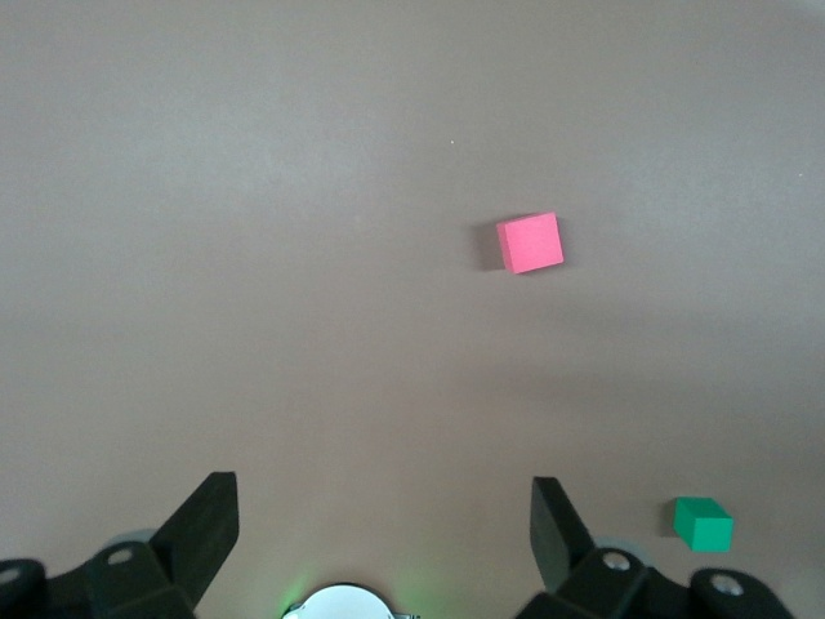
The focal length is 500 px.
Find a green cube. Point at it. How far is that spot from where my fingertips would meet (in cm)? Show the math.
Where the fingertips would meet: pixel (385, 504), depth ≈ 16.4 cm
Green cube: pixel (703, 522), depth ≈ 64.8 cm
Forward = object depth - fingertip depth = 64.8 - 16.4 = 48.4 cm
Right of the fingertips ≈ 38.6 cm
Down from the fingertips ≈ 21.0 cm
Total distance = √(forward² + right² + down²) = √(48.4² + 38.6² + 21.0²) = 65.4 cm
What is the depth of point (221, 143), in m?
0.617
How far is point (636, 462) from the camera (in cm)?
68.8
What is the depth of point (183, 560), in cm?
11.8
